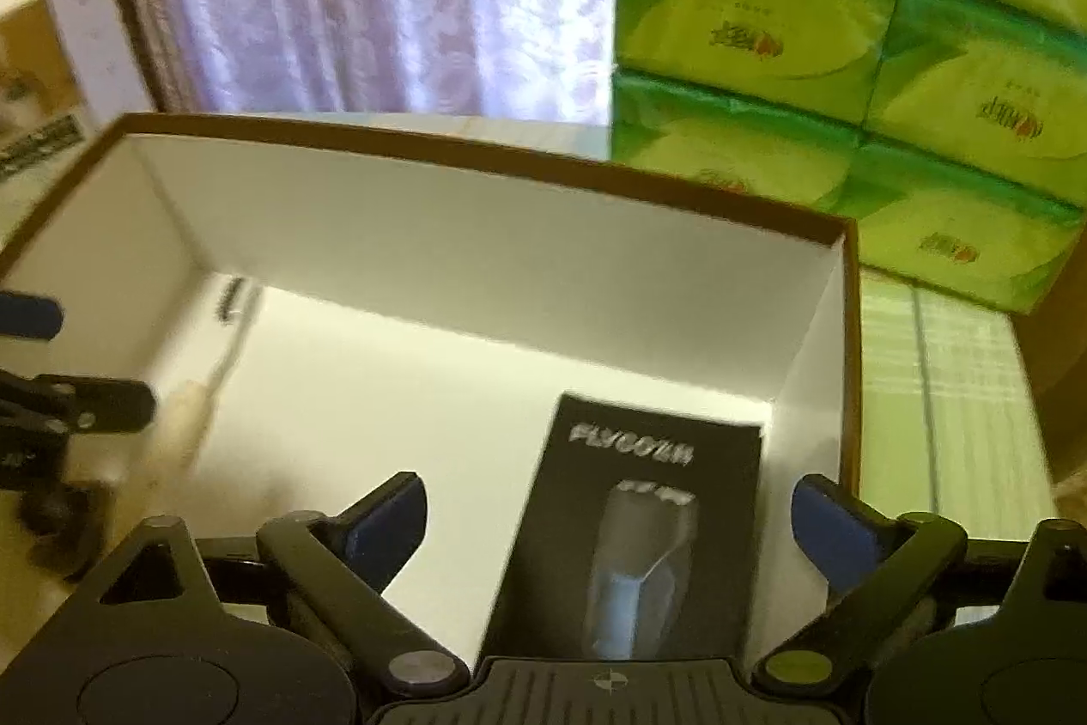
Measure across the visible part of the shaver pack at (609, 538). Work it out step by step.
Actual span ≈ 7.9 cm
Opposite edges: (520, 524), (752, 562)
Span in pixels = √((752 − 520)² + (562 − 524)²) = 235 px
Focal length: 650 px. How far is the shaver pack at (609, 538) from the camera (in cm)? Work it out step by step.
Depth = focal length × actual span / span in pixels = 650 × 7.9 / 235 = 21.9 cm
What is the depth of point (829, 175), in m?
0.307
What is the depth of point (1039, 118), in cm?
23.8
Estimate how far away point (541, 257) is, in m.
0.248
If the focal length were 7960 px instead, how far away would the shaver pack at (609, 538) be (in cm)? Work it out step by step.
Depth = focal length × actual span / span in pixels = 7960 × 7.9 / 235 = 267.6 cm
